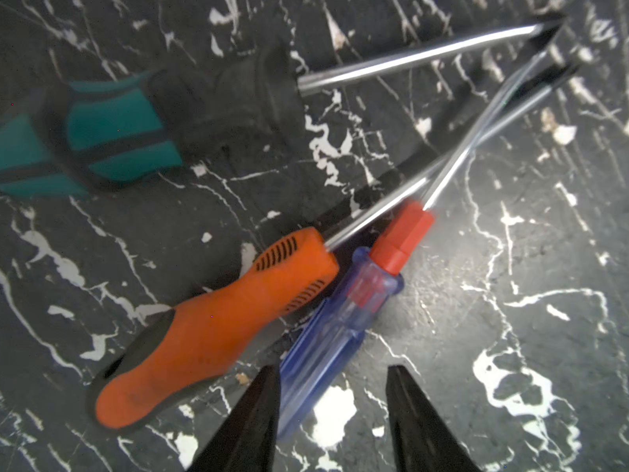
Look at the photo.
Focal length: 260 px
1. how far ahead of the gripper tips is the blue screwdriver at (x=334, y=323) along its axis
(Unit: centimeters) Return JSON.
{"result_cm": 0.7}
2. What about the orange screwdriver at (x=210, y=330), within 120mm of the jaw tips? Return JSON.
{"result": true}
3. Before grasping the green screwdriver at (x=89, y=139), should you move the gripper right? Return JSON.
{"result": false}
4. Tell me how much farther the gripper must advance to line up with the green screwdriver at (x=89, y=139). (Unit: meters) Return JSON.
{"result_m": 0.011}
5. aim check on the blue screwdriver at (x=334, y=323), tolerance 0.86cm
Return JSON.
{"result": false}
